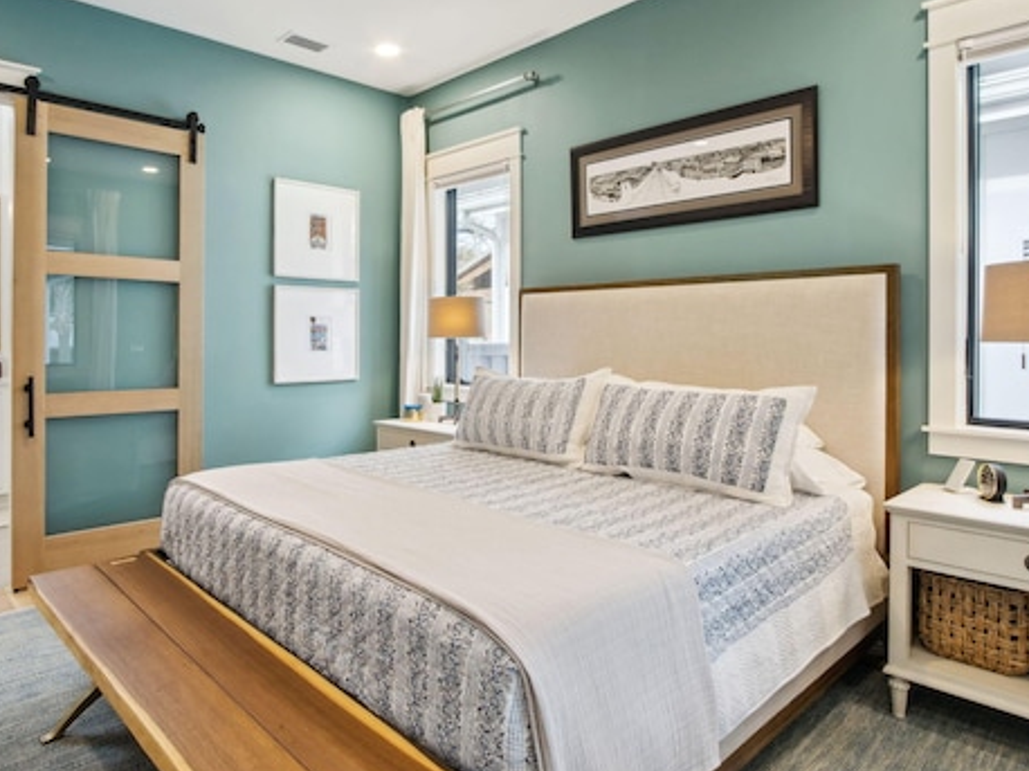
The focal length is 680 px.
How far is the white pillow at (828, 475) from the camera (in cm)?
244.5
